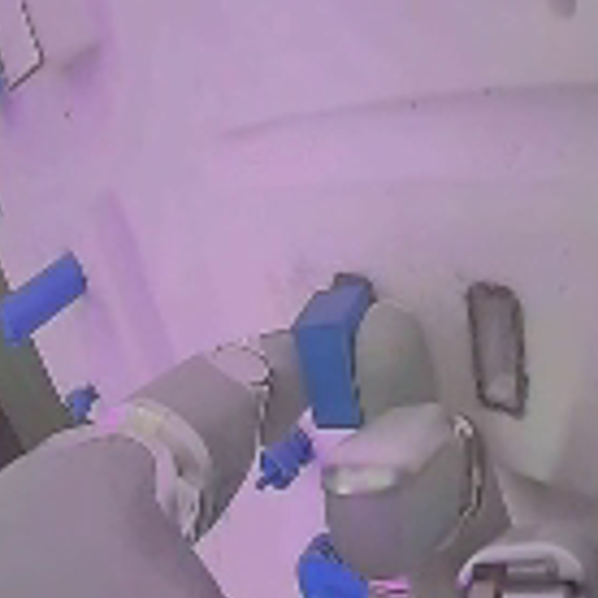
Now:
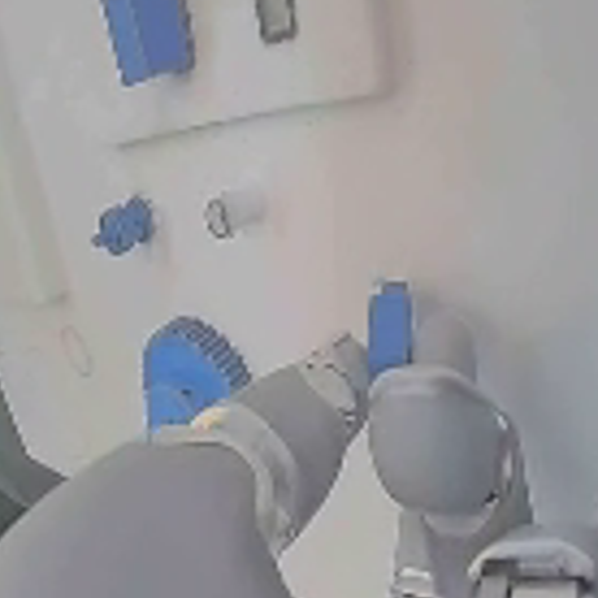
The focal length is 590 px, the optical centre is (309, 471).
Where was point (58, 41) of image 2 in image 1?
[201, 253]
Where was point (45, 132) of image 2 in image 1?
[183, 321]
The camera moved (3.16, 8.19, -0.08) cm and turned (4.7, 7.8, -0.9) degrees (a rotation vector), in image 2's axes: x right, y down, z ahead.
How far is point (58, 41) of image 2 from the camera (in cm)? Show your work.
In image 1: (201, 253)
Lens distortion: too large to triangulate
Estimated depth ≈ 17.9 cm
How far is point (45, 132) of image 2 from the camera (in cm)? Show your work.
In image 1: (183, 321)
Lens distortion: too large to triangulate
Estimated depth ≈ 21.1 cm
